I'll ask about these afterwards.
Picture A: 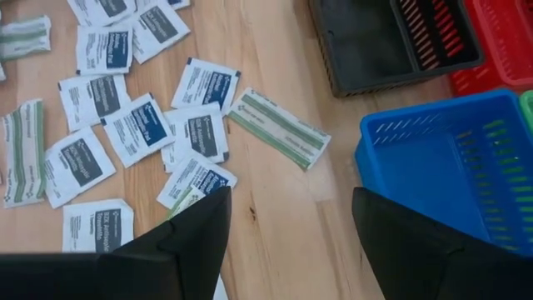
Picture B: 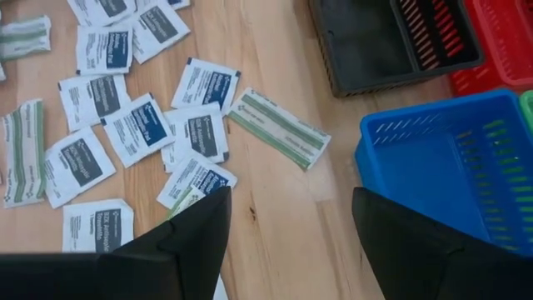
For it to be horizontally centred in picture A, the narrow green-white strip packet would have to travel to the right.
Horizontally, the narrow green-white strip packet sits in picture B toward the left.
